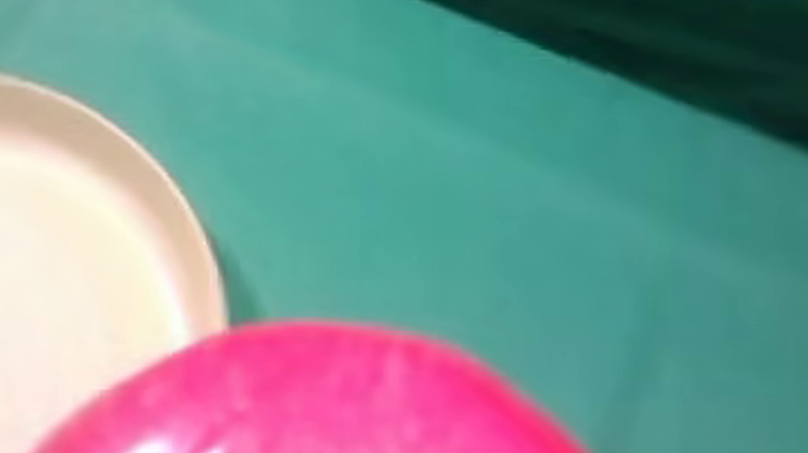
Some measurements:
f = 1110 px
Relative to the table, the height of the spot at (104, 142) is 1.5 cm.
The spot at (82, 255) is 0.0 cm above the table.
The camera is 28.7 cm above the table.
